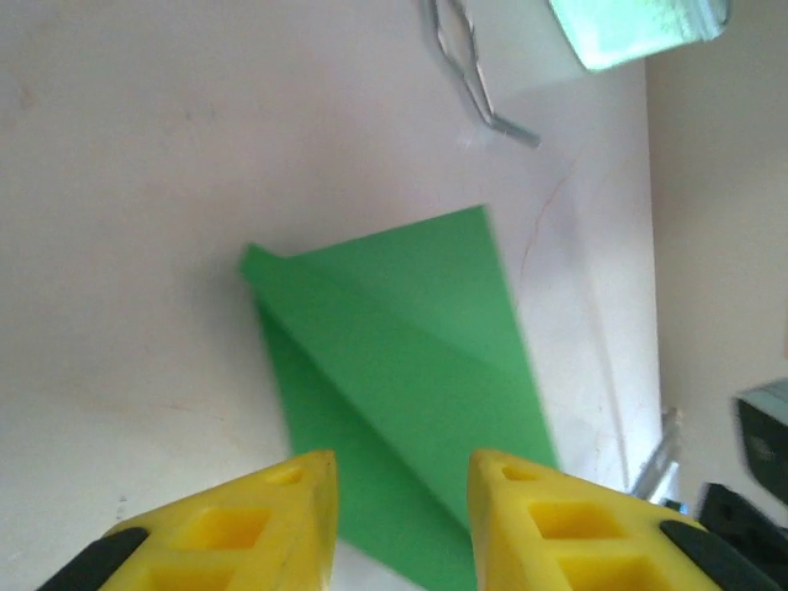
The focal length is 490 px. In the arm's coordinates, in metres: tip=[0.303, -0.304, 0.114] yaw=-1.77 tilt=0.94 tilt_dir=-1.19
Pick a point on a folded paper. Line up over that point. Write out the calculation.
Folded paper: pixel (406, 357)
Going straight down, the gripper lands at: (181, 405)
Offset right in the picture ≈ 0.055 m
Offset up in the picture ≈ 0.014 m
Picture right, in the arm's axes = (cos(yaw), sin(yaw)) = (cos(-1.77), sin(-1.77)) = (-0.198, -0.980)
Picture up, in the arm's axes = (-sin(yaw), cos(yaw)) = (0.980, -0.198)
Move = offset right × picture right + offset up × picture up = 0.055 × (-0.198, -0.980) + 0.014 × (0.980, -0.198) = (0.003, -0.057) m
Goal = tip + move = (0.303, -0.304) + (0.003, -0.057) = (0.306, -0.361) m
Distance to move = √(0.003² + (-0.057)²) = 0.057 m
Lined up before moving (within 0.02 m)? 0.057 ≥ 0.02, so no
